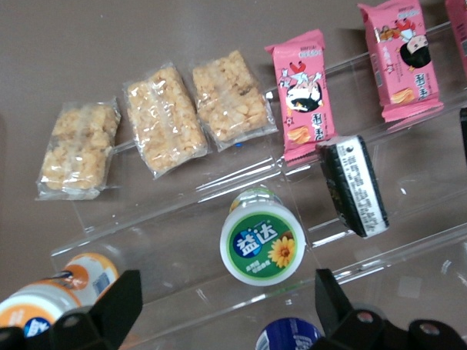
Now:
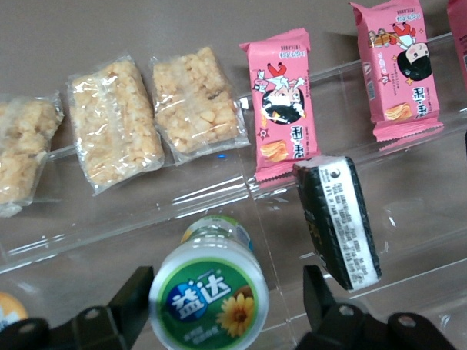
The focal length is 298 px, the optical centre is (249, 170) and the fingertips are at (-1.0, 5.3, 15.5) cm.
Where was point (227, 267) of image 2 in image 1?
[274, 218]
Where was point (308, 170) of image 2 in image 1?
[328, 147]
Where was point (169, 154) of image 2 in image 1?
[211, 142]
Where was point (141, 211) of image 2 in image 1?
[190, 191]
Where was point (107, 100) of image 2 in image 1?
[158, 101]
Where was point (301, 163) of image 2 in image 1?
[322, 143]
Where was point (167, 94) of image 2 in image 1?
[206, 93]
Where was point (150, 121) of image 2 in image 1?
[194, 116]
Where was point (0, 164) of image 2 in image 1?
[81, 158]
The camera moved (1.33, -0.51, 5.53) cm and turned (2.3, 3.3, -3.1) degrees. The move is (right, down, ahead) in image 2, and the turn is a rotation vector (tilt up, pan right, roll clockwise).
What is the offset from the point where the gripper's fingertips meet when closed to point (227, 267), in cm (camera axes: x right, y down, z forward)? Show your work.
In image 1: (274, 218)
Lens distortion: small
With the camera's turn undone = (274, 218) rotated by (-2.3, -3.3, 3.1) degrees = (254, 231)
Parallax in y = 231 - 267 = -36 px
Pixels from centre = 231 - 170 = 61 px
Depth = (focal length × move down - pixels from centre × move ahead) / parallax = (298 × (-0.51) - 61 × 5.53) / (-36) = (-151.98 - 337.33) / (-36) = -489.31 / (-36) = 13.6 cm
Right of the camera = (x - centre x) × depth / focal length = (227 - 249) × 13.6 / 298 = -1.0 cm
Down from the camera = (y - centre y) × depth / focal length = (267 - 170) × 13.6 / 298 = 4.4 cm
Offset = (right, down, depth) - fingertips = (-1.0, 4.4, 13.6) - (-1.0, 5.3, 15.5) = (0.0, -0.9, -1.9) cm
Would closing now pinch that exact spot? maybe
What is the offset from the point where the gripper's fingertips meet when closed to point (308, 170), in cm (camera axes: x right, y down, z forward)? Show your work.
In image 1: (328, 147)
Lens distortion: small
With the camera's turn undone = (328, 147) rotated by (-2.3, -3.3, 3.1) degrees = (311, 163)
Parallax in y = 163 - 170 = -7 px, too small to triangulate
Estimated depth ≈ 16.9 cm
Right of the camera = (x - centre x) × depth / focal length = (308 - 249) × 16.9 / 298 = 3.3 cm
Down from the camera = (y - centre y) × depth / focal length = (170 - 170) × 16.9 / 298 = 0.0 cm
Offset = (right, down, depth) - fingertips = (3.3, 0.0, 16.9) - (-1.0, 5.3, 15.5) = (4.3, -5.3, 1.4) cm
Would closing now pinch that exact spot? no
